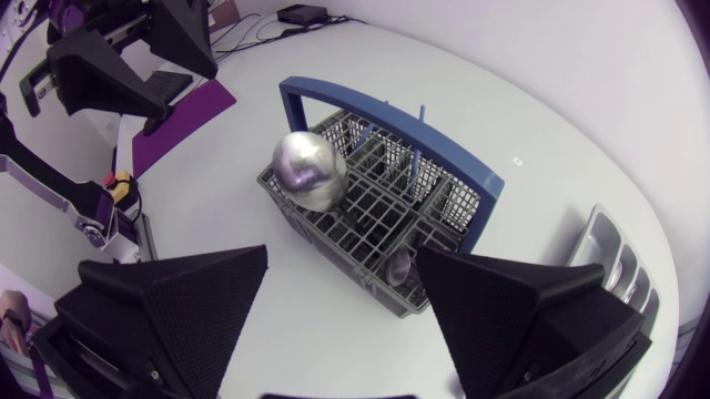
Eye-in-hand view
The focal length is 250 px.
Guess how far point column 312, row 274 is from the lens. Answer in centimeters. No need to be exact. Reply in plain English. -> In this image, the depth of point column 312, row 274 is roughly 32 centimeters.
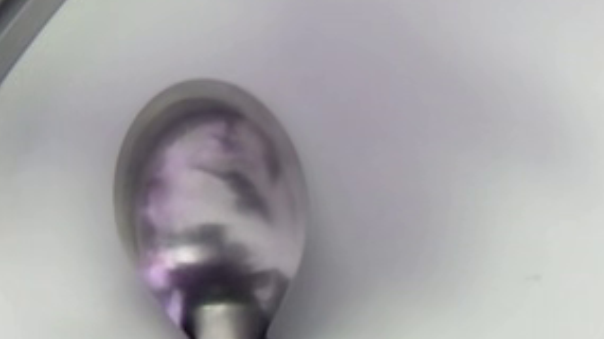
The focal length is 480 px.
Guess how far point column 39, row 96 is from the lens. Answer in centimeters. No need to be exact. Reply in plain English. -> In this image, the depth of point column 39, row 96 is roughly 11 centimeters.
